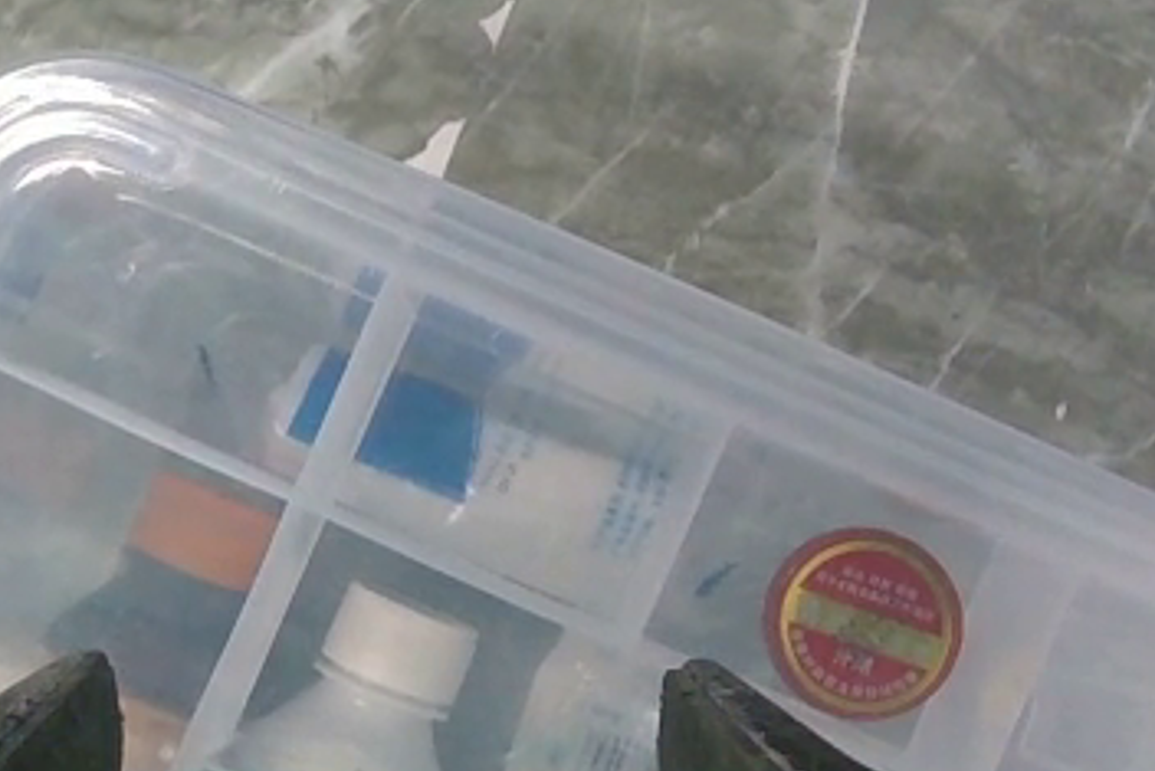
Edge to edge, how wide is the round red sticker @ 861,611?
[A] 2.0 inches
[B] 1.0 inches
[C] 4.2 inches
[B] 1.0 inches
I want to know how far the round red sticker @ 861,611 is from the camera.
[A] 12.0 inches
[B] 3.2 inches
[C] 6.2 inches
[C] 6.2 inches
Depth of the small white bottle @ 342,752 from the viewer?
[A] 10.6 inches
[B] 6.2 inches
[B] 6.2 inches
